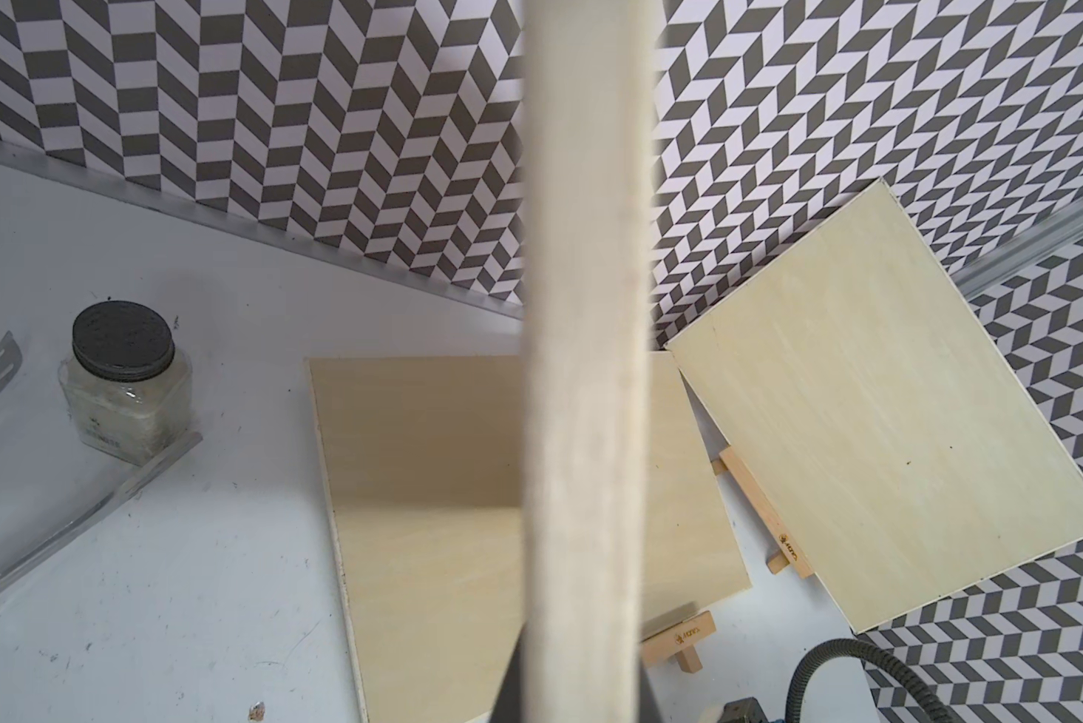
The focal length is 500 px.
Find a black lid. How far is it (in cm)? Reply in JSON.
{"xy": [125, 348], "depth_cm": 29.5}
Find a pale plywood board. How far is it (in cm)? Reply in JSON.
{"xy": [860, 391], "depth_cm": 61.2}
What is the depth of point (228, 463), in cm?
40.4
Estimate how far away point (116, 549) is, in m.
0.340
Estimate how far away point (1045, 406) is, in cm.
65.0
